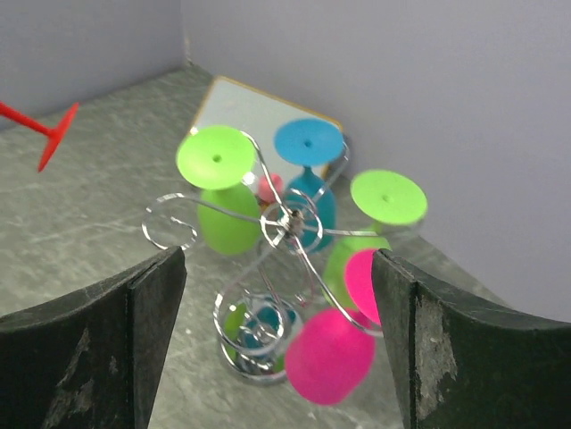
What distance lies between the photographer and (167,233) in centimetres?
66.6

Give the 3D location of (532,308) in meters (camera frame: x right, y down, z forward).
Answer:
(0.453, 0.183, 0.655)

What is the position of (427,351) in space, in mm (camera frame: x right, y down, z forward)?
(34, 35, 88)

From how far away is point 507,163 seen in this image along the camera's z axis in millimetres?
552

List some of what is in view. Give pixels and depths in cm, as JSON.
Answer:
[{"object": "rack", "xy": [290, 223], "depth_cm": 31.4}]

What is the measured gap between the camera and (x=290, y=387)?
537 mm

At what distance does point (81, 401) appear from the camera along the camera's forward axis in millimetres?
76

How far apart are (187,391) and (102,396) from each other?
19.34 inches

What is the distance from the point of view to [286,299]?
0.618 meters

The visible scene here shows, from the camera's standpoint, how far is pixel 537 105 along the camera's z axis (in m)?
0.481

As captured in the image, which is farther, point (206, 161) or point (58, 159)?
point (58, 159)

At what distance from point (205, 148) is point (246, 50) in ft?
1.972

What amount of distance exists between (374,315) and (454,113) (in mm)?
443

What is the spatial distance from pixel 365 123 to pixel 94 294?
0.680m

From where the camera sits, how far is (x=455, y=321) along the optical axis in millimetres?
73

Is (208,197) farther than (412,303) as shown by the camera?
Yes

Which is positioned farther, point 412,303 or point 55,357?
point 412,303

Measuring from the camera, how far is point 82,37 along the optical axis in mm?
788
